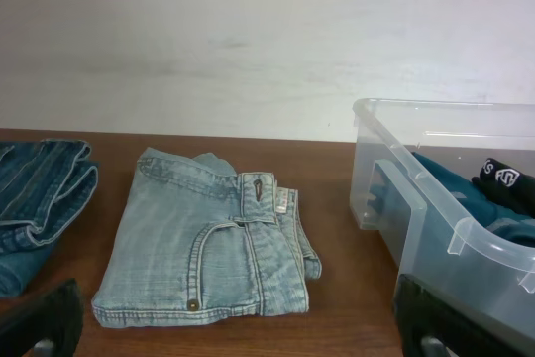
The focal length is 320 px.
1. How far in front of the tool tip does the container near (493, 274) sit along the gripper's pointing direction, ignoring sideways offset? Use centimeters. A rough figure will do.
around 8 centimeters
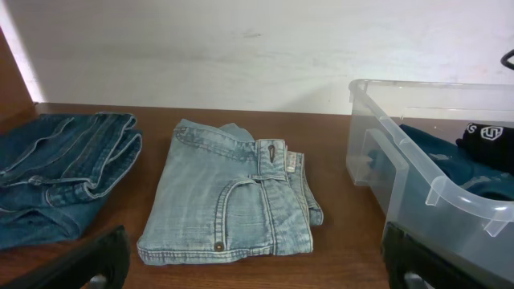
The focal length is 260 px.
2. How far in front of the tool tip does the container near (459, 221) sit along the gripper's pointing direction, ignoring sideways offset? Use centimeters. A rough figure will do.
around 9 centimeters
